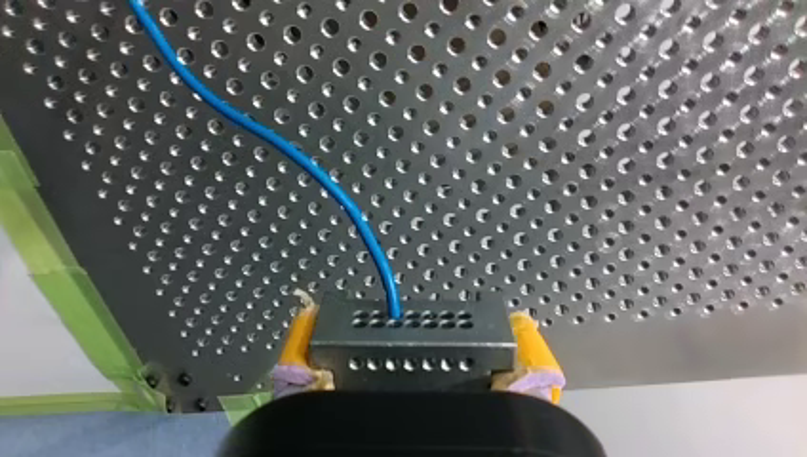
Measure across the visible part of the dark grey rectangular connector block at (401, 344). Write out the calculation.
Actual size: about 4.0 cm
Edge pixels: (313, 340), (514, 350)
Apparent size = sqrt((514 - 313)^2 + (350 - 340)^2) = 201 px
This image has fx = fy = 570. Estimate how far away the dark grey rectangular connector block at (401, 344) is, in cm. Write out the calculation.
Distance from the camera = focal length * actual size / apparent size = 570 * 4.0 / 201 = 11.3 cm
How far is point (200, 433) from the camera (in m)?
0.555
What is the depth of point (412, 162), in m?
0.326
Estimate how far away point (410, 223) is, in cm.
35.0
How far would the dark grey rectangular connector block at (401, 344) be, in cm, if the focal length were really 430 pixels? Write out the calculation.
Distance from the camera = focal length * actual size / apparent size = 430 * 4.0 / 201 = 8.6 cm
